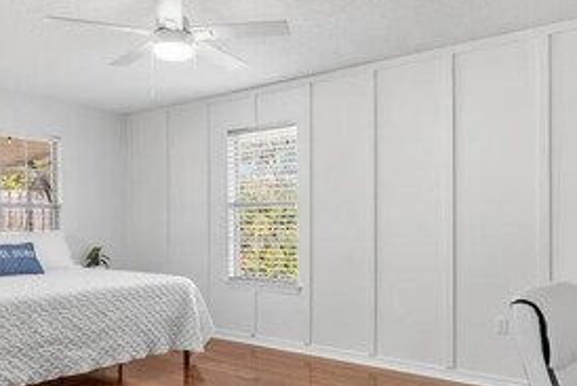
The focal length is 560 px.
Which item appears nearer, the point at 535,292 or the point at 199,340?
the point at 535,292

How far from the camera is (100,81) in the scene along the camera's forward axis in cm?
531

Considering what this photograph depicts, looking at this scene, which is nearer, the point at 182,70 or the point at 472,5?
the point at 472,5

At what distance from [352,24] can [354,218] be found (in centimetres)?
165

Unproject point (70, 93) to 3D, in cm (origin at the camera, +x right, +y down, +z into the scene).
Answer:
(-220, -98, 580)

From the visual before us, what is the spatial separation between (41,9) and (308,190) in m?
2.56

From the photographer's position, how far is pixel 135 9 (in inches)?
138

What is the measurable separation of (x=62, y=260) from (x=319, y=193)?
8.27 ft

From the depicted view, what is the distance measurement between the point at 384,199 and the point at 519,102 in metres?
1.26

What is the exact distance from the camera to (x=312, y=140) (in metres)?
5.11

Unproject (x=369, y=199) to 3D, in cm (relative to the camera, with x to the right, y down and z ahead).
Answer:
(68, 7, 469)

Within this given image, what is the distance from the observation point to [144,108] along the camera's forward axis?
652cm

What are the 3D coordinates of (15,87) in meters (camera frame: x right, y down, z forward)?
(-2.60, -0.98, 5.51)

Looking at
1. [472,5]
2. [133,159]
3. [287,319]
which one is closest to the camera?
[472,5]

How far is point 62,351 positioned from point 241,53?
2.53m

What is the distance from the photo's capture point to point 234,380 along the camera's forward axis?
13.6ft

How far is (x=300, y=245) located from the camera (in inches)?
203

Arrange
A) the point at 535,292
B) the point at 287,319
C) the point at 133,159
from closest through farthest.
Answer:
the point at 535,292 < the point at 287,319 < the point at 133,159

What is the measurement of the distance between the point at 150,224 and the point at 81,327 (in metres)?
2.82

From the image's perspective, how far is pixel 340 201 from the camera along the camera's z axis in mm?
4890

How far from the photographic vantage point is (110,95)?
5.88 m

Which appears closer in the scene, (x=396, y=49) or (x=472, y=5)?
(x=472, y=5)

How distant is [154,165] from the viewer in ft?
21.2
